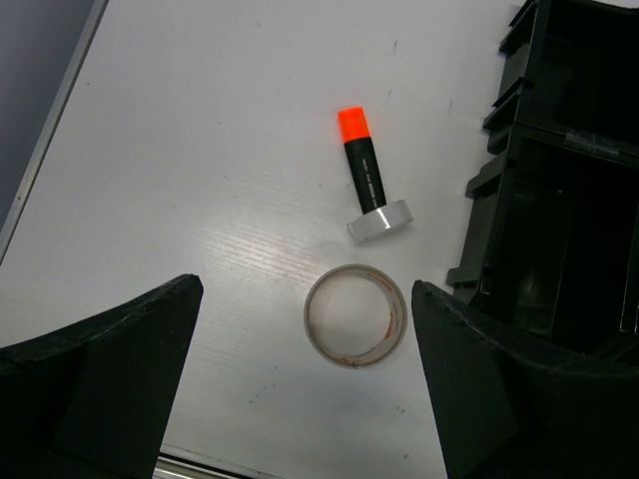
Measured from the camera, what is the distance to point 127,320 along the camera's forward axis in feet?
0.322

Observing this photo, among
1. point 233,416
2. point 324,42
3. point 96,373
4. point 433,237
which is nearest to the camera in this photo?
point 96,373

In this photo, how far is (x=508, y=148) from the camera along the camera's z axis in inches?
12.13

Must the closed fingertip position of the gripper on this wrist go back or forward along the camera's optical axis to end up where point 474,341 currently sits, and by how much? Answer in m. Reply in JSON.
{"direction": "back", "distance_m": 0.060}

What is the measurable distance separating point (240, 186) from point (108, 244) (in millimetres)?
134

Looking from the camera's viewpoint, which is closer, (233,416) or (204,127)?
(233,416)

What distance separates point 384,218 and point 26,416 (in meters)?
0.290

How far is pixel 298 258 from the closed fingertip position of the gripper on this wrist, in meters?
0.219

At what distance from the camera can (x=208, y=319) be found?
357mm

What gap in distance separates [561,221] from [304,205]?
0.826 feet

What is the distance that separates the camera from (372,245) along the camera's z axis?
0.372 metres

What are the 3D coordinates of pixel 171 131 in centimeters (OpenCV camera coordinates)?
(-14.5, -11.0, 38.2)

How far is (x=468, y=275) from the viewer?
1.038 ft

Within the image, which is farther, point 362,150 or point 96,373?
point 362,150

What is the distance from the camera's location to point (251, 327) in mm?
357

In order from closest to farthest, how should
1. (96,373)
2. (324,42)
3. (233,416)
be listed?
(96,373)
(233,416)
(324,42)

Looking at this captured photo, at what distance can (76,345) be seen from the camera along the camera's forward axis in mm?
81

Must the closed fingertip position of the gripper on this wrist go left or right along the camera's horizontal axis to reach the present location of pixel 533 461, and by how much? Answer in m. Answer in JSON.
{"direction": "right", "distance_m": 0.044}

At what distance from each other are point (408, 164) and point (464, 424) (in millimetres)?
319

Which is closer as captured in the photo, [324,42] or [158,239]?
[158,239]

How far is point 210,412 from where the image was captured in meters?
0.346

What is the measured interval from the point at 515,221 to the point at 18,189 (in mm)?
485

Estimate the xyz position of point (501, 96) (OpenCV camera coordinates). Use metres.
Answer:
(0.165, -0.133, 0.353)

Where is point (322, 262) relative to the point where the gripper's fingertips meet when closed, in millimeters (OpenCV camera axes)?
(9, 2, 219)

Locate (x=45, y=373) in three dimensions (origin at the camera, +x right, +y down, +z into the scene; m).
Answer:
(-0.048, 0.023, 0.068)

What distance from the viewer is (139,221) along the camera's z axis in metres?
0.368

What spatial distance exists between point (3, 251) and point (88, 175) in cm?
10.4
